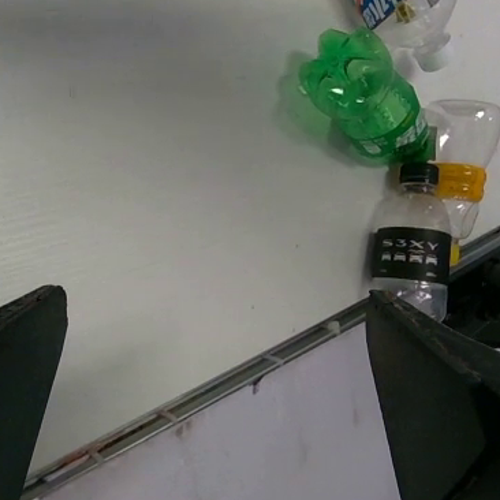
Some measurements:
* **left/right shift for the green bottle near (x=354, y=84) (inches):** 3.3 right
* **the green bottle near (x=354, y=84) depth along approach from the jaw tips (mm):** 224
